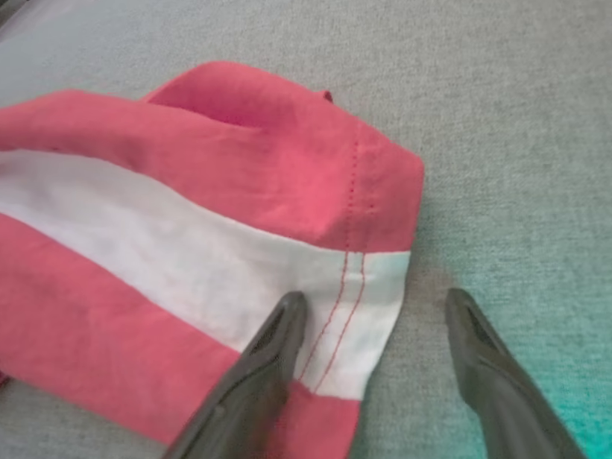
point [134, 80] camera distance (centimetres)	21
farther one between point [112, 87] and the garment near [138, 220]	point [112, 87]
point [59, 54] depth (from camera) (centimetres)	28
depth at point [115, 15] (centimetres)	29
far object point [180, 245] vs point [480, 299]	point [180, 245]
